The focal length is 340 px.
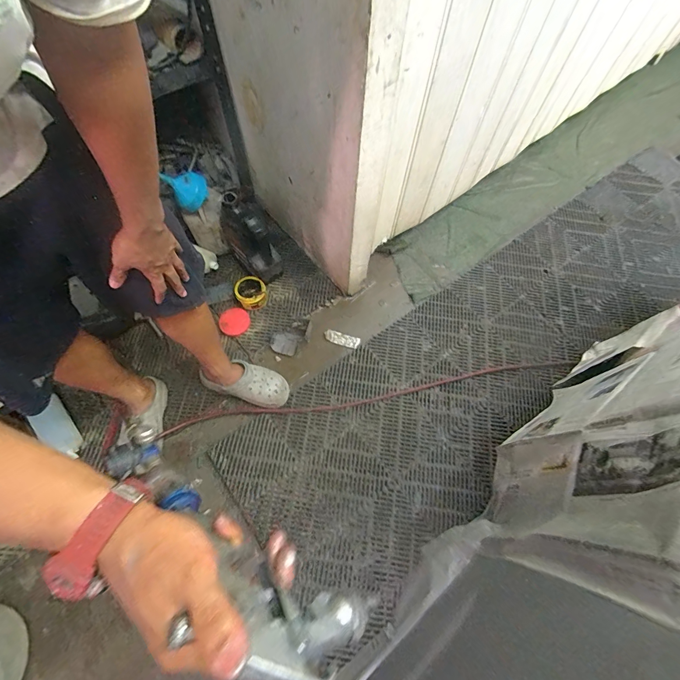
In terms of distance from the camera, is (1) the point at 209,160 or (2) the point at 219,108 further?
(1) the point at 209,160

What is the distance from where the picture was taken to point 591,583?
0.36 m

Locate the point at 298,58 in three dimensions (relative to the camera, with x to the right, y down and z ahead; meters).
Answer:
(-0.081, -0.551, 0.667)

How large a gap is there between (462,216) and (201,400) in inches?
46.92

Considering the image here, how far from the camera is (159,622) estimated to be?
0.21 m

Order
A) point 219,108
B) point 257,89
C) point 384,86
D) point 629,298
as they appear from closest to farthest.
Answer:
point 384,86 < point 257,89 < point 219,108 < point 629,298

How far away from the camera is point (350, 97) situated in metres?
0.63

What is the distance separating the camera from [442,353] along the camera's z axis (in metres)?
1.14

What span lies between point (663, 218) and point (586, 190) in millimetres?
277

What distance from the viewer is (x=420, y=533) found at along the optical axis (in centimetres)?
90.1

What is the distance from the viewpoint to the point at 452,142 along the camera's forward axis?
999 millimetres

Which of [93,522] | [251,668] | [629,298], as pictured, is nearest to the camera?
[251,668]

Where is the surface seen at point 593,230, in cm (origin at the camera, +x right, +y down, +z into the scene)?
(92.0, -39.5, 122.6)

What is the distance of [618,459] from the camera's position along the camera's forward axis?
475 mm

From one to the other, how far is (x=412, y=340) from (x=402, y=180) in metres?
0.50

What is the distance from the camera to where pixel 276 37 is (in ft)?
2.25

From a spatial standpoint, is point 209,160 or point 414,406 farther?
point 209,160

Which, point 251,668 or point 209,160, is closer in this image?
point 251,668

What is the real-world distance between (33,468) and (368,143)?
727mm

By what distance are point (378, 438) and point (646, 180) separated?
137.8cm

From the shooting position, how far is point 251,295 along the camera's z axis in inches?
46.38

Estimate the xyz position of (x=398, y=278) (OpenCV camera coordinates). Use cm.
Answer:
(22.3, -23.3, 128.6)

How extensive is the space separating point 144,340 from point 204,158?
0.66 m
